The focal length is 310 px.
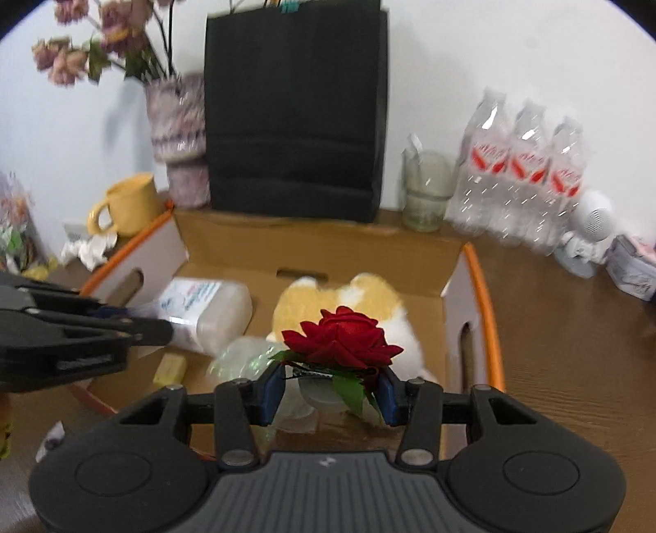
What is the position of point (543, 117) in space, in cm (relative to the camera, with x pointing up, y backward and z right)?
(25.0, -29.5, 30.3)

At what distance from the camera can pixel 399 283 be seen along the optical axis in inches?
12.36

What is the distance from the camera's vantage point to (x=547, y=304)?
0.315 metres

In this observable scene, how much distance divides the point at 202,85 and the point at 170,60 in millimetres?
74

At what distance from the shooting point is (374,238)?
0.288m

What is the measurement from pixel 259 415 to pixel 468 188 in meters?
0.421

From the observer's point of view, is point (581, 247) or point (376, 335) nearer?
point (376, 335)

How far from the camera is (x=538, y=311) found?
30.5 centimetres

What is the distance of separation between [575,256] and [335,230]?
40.7 centimetres

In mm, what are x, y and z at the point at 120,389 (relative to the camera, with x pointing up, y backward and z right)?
(-85, -220, -189)

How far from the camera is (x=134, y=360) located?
24.5 cm

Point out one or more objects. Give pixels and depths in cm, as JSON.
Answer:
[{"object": "cardboard box", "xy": [320, 242], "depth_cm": 30.6}]

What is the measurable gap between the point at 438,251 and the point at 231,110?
33.2cm

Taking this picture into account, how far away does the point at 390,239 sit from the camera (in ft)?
0.934

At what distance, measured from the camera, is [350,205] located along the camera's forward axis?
396 mm

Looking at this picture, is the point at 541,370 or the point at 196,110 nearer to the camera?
the point at 541,370

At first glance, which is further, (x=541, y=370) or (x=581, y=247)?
(x=581, y=247)

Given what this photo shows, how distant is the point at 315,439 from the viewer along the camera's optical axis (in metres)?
0.201
